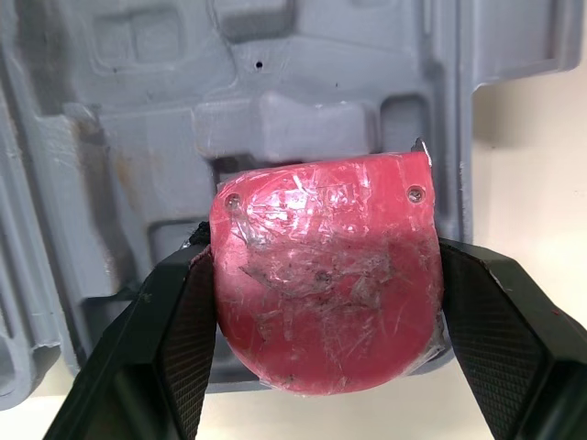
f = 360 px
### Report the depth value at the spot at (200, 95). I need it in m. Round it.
about 0.10 m

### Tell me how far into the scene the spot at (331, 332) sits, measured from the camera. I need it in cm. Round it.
about 8 cm

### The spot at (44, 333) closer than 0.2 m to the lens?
yes

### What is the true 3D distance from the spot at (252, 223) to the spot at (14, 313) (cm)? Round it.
about 8 cm

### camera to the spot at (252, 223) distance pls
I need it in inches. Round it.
about 3 in

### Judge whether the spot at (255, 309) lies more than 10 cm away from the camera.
no

